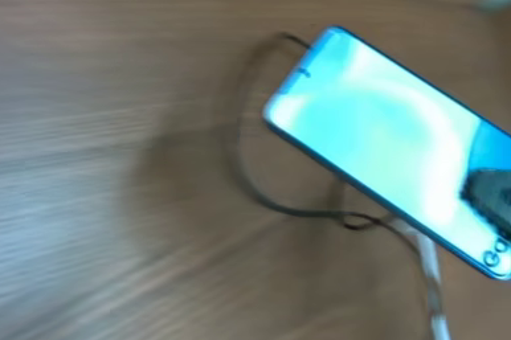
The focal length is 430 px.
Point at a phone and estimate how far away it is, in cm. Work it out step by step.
Pixel: (366, 115)
Opposite edges: (381, 204), (451, 98)
Size in the image = sqrt((451 - 381)**2 + (204 - 98)**2) = 127 px
Actual size ~ 7.4 cm
Depth = focal length * actual size / size in the image = 430 * 7.4 / 127 = 25.1 cm
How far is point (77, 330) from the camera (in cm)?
31.3
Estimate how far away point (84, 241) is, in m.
0.323
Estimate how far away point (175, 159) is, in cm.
37.9
